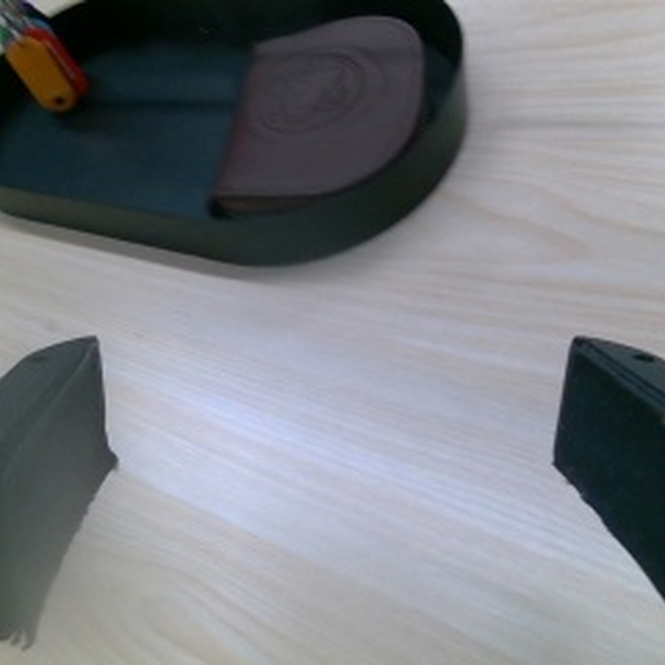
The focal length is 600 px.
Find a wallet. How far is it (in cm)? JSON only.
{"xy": [328, 103], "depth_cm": 24.9}
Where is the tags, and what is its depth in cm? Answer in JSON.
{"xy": [34, 62], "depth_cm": 33.4}
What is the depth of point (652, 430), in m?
0.077
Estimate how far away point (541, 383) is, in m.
0.190
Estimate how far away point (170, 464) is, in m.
0.218
